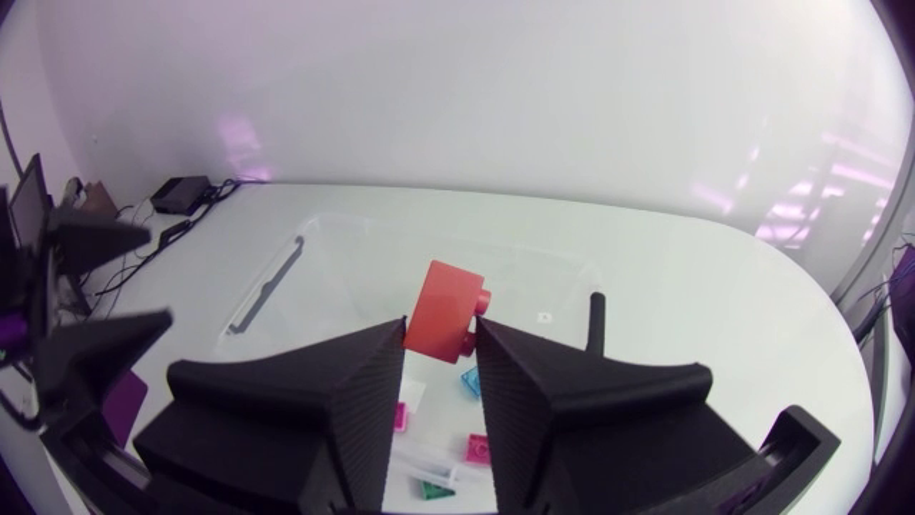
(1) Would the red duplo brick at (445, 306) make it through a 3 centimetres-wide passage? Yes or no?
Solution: yes
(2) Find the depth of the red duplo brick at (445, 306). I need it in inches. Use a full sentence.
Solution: Relative to the camera, the red duplo brick at (445, 306) sits at a depth of 4.4 inches.
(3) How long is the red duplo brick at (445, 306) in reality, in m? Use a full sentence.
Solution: End to end, the red duplo brick at (445, 306) spans about 0.033 metres.
